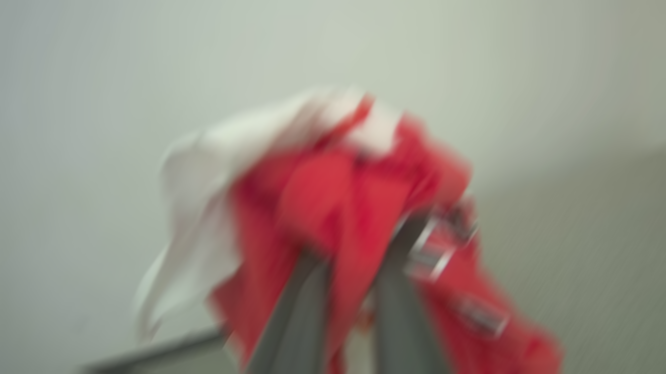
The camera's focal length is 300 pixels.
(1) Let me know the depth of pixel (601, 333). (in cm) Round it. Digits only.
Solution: 23
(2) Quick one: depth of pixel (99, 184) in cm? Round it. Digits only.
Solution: 55
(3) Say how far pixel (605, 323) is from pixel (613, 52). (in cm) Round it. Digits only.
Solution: 69
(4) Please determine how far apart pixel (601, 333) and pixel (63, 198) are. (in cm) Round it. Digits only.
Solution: 78
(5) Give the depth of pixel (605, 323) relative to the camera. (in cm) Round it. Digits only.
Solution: 23
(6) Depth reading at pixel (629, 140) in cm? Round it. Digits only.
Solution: 74
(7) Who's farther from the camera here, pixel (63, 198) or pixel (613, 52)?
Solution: pixel (613, 52)
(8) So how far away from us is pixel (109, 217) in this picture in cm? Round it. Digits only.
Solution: 58
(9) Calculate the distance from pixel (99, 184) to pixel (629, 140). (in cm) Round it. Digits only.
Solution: 120
